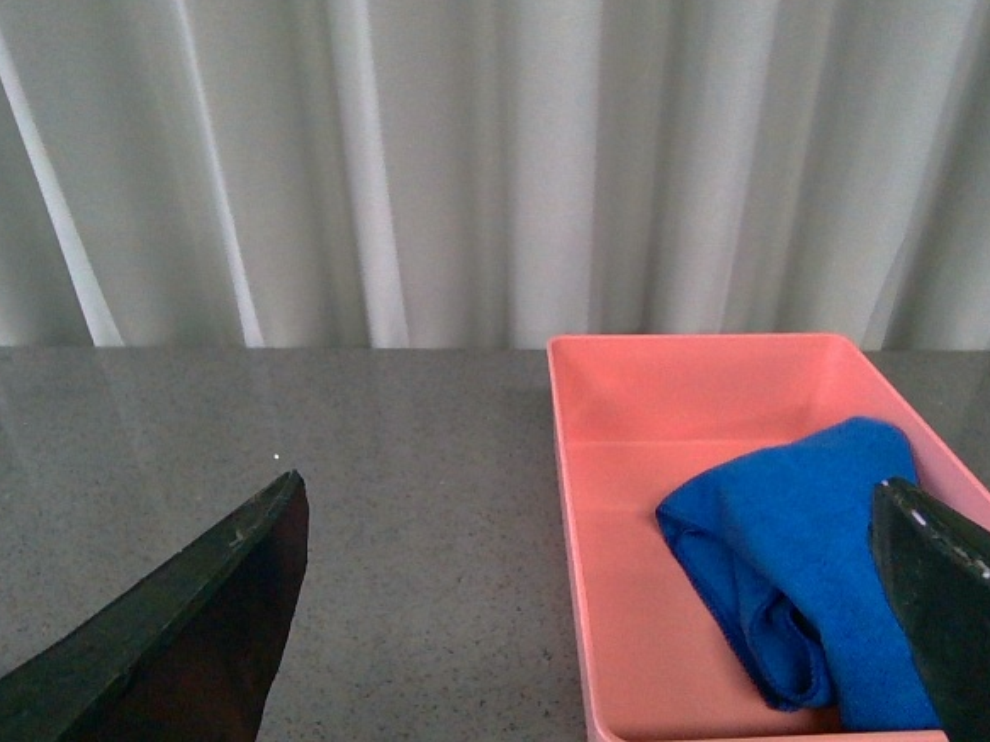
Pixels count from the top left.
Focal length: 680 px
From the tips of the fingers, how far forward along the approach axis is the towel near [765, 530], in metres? I'd say 0.212 m.
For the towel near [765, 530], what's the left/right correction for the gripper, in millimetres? Just about 134 mm to the right.
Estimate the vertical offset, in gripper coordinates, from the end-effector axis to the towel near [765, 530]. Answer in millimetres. Shift 224 mm down.
